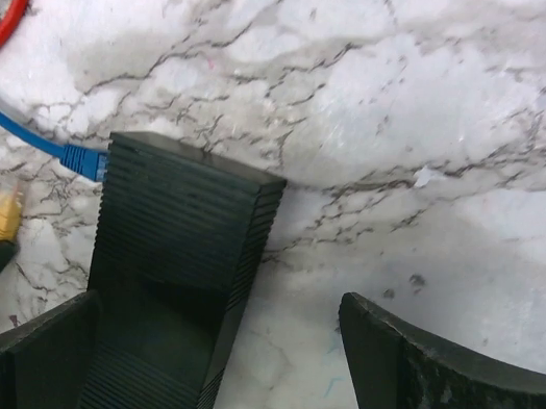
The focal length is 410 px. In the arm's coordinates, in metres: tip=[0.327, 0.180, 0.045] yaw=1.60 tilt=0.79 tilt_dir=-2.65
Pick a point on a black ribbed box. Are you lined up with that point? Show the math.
Black ribbed box: pixel (188, 212)
Where the gripper would land if lowered straight down: (223, 299)
Gap right in the image ≈ -0.013 m
Gap up in the image ≈ 0.032 m
Image right, in the arm's axes = (cos(yaw), sin(yaw)) = (cos(1.60), sin(1.60)) = (-0.029, 1.000)
Image up, in the arm's axes = (-sin(yaw), cos(yaw)) = (-1.000, -0.029)
Move = gap right × image right + gap up × image up = -0.013 × (-0.029, 1.000) + 0.032 × (-1.000, -0.029) = (-0.032, -0.014) m
Goal = tip + move = (0.327, 0.180) + (-0.032, -0.014) = (0.295, 0.166) m
Distance to move = √((-0.032)² + (-0.014)²) = 0.035 m
Lined up (within 0.02 m)? 0.035 ≥ 0.02, so no
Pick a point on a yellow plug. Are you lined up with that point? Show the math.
Yellow plug: pixel (5, 212)
Where the gripper would land if lowered straight down: (223, 299)
Gap right in the image ≈ -0.133 m
Gap up in the image ≈ 0.029 m
Image right, in the arm's axes = (cos(yaw), sin(yaw)) = (cos(1.60), sin(1.60)) = (-0.029, 1.000)
Image up, in the arm's axes = (-sin(yaw), cos(yaw)) = (-1.000, -0.029)
Move = gap right × image right + gap up × image up = -0.133 × (-0.029, 1.000) + 0.029 × (-1.000, -0.029) = (-0.025, -0.134) m
Goal = tip + move = (0.327, 0.180) + (-0.025, -0.134) = (0.302, 0.046) m
Distance to move = √((-0.025)² + (-0.134)²) = 0.136 m
Lined up (within 0.02 m)? 0.136 ≥ 0.02, so no
